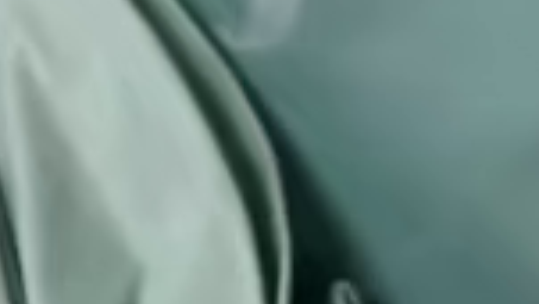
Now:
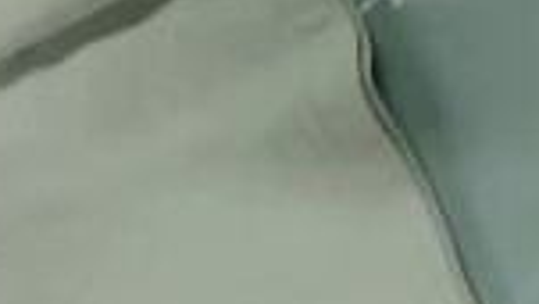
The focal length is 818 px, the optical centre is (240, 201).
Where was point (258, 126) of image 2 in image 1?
[156, 217]
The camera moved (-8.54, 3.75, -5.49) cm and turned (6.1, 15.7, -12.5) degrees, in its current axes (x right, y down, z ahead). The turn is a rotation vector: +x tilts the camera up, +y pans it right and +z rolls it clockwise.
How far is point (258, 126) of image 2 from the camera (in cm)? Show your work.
In image 1: (156, 217)
Lens distortion: small
Without the rotation = (156, 217) rotated by (-6.1, -15.7, 12.5) degrees = (-95, 263)
Parallax in x = -95 - 258 = -353 px
Pixels from centre = -95 - 240 = -335 px
Depth = (focal length * move right - pixels from centre * move ahead) / parallax = (818 * (-8.54) - (-335) * (-5.49)) / (-353) = (-6985.72 - 1839.15) / (-353) = -8824.87 / (-353) = 25.0 cm
